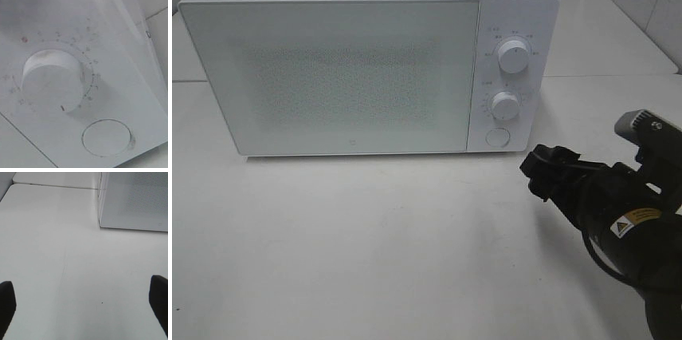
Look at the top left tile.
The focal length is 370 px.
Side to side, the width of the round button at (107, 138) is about 3.5 cm.
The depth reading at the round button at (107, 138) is 27.0 cm.
